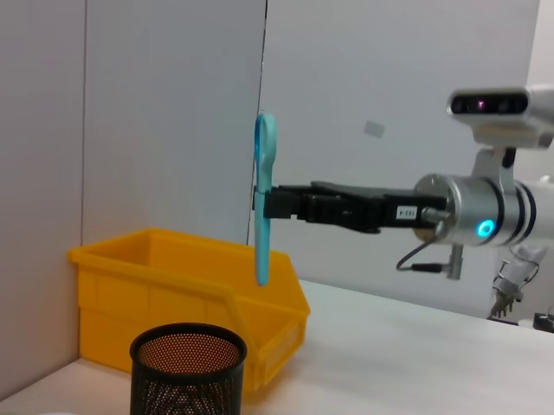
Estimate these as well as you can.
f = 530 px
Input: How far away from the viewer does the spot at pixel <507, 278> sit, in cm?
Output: It's about 187 cm away.
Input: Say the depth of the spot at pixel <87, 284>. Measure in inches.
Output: 21 in.
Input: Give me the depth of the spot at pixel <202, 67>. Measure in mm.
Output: 705 mm from the camera.
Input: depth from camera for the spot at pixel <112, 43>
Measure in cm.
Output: Maybe 54 cm.
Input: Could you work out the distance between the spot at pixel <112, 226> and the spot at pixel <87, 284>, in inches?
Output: They're about 3 in apart.
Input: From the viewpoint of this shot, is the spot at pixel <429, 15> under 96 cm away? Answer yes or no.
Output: Yes.
